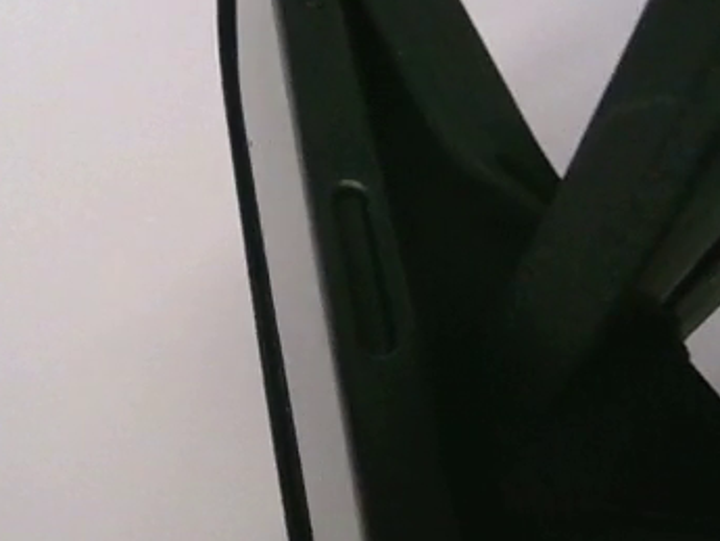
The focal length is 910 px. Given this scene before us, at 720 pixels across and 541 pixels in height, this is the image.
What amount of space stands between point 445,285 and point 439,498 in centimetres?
2.1

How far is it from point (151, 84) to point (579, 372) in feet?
0.929

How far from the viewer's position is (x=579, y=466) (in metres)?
0.078

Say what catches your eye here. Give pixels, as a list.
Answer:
- thin black strip (266, 337)

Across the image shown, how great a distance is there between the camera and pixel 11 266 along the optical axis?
334 millimetres

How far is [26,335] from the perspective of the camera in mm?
344

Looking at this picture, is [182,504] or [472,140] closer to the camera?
[472,140]

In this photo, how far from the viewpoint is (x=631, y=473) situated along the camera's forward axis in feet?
0.253

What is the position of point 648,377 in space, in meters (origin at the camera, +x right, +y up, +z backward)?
(0.024, -0.009, -0.077)

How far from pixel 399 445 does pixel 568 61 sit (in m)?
0.338

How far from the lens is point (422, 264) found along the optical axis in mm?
86

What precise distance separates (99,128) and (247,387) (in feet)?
0.407

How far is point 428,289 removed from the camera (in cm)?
8.5

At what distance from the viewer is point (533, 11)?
0.374 meters

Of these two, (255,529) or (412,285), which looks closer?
(412,285)

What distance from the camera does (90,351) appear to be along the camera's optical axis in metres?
0.355

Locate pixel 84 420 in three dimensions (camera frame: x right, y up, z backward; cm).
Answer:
(-11.3, -6.2, -36.3)

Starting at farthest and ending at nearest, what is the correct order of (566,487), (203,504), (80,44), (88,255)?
(203,504), (88,255), (80,44), (566,487)
